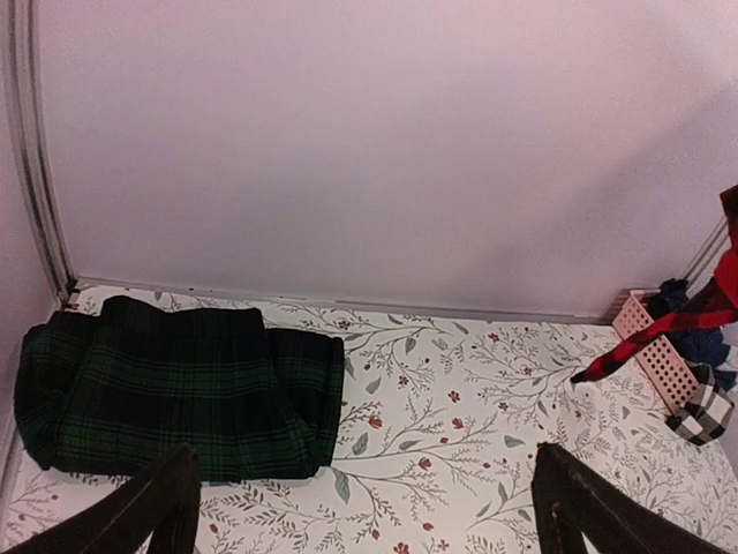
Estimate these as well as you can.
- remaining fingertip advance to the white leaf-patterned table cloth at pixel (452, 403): 29.4 cm.
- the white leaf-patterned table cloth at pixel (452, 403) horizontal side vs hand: Right.
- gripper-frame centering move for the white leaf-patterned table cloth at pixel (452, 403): 10.9 cm to the right, 26.7 cm down.
